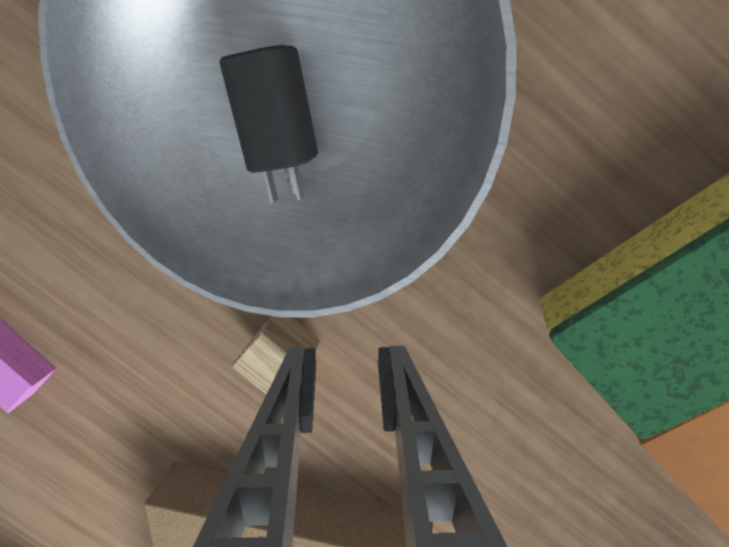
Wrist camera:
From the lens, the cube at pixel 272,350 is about 24.5 cm away.
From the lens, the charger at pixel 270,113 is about 19.2 cm away.
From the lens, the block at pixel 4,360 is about 30.0 cm away.
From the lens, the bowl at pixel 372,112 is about 21.5 cm away.
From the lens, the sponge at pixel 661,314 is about 19.1 cm away.
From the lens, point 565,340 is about 20.3 cm away.
